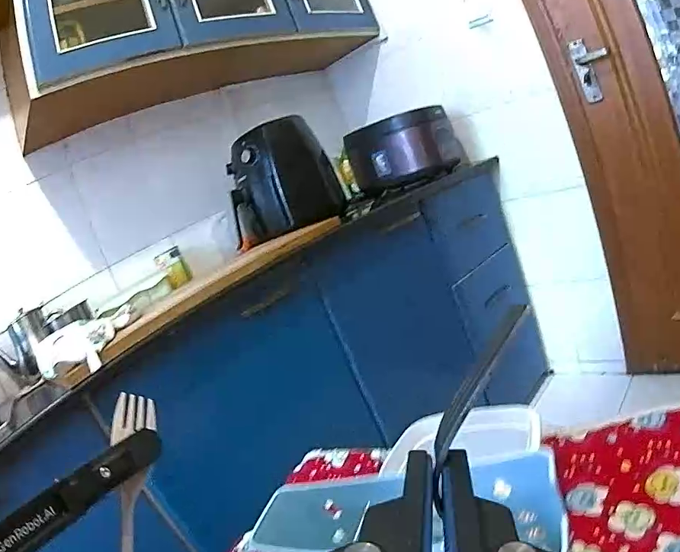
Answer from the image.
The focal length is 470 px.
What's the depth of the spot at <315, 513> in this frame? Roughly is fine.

Estimated at 30 cm.

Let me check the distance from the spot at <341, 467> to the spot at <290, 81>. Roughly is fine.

That's roughly 140 cm.

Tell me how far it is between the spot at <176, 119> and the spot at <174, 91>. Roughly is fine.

That's roughly 9 cm.

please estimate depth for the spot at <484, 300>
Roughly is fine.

129 cm, roughly.

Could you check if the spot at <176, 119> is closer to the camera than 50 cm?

No.

